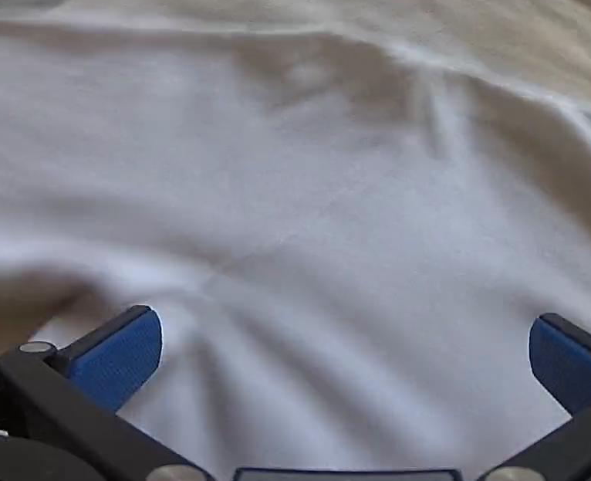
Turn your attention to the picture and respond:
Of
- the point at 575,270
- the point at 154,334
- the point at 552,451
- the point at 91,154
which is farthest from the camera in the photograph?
the point at 91,154

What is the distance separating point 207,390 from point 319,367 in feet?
0.107

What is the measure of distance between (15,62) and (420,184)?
18.2 centimetres

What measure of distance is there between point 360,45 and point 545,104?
7.7cm

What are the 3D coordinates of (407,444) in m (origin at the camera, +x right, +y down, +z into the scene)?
(0.030, 0.056, 0.148)

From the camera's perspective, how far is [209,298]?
0.171m

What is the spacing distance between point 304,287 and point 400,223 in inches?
1.47

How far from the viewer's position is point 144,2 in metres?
0.240

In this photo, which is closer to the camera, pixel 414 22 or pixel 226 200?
pixel 226 200

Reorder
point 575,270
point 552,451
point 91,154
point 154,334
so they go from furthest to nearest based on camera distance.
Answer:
1. point 91,154
2. point 575,270
3. point 154,334
4. point 552,451

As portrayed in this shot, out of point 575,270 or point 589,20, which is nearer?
point 575,270

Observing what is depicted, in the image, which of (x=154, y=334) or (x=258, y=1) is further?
(x=258, y=1)

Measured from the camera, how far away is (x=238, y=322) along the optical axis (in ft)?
0.550

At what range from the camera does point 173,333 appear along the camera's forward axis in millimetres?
166

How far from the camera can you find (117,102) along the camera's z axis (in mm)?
210

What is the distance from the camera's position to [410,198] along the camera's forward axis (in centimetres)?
18.5

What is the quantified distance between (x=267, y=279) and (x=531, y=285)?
0.269ft

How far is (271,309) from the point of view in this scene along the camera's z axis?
16.9cm

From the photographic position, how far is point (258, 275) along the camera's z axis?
0.573 ft

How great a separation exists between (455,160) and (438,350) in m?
0.068

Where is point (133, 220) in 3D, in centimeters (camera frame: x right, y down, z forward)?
(-5.4, -0.6, 18.6)

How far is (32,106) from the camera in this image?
0.211 m

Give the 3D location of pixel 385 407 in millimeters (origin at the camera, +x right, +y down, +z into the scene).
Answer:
(24, 47, 153)
